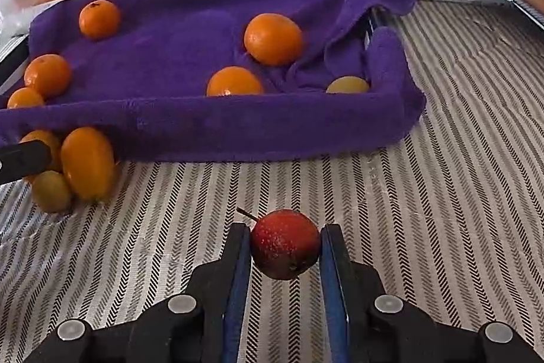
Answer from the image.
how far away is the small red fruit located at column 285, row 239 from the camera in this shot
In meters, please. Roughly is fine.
0.11 m
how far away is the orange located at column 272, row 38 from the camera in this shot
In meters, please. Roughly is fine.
0.24 m
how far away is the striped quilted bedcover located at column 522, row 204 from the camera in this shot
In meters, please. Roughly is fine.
0.16 m
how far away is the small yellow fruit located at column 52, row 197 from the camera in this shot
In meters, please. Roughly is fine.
0.17 m
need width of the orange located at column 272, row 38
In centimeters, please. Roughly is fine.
4 cm
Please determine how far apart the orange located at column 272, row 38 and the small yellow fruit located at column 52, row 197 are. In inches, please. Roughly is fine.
7 in
